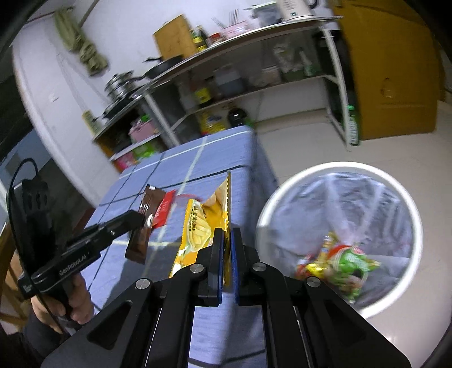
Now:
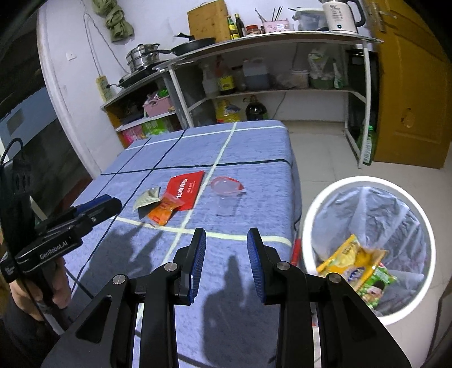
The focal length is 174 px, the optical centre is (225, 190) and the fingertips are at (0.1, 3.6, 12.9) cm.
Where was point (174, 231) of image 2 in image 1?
[153, 245]
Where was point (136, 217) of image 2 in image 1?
[126, 238]
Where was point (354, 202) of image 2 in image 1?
[322, 191]
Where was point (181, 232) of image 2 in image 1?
[158, 245]
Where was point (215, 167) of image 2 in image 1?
[185, 184]
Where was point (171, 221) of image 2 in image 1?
[151, 237]
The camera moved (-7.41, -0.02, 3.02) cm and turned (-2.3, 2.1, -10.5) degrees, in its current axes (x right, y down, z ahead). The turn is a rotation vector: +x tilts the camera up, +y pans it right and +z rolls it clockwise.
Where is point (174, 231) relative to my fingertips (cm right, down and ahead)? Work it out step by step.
In image 1: (153, 245)
Lens distortion: too large to triangulate
Depth by eye ~ 23.8 cm
Right of the camera ~ -7.3 cm
Down from the camera ~ 5.9 cm
From the fingertips = (right, down, depth) - fingertips = (-7.3, 5.9, 23.8) - (0.1, 3.6, 12.9) = (-7.4, 2.3, 10.9) cm
Is that point where the fingertips would close? no
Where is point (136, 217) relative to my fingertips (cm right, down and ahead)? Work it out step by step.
In image 1: (126, 238)
Lens distortion: too large to triangulate
Depth by eye ~ 28.1 cm
Right of the camera ~ -16.0 cm
Down from the camera ~ 4.8 cm
From the fingertips = (right, down, depth) - fingertips = (-16.0, 4.8, 28.1) - (0.1, 3.6, 12.9) = (-16.1, 1.2, 15.2) cm
Is that point where the fingertips would close? no
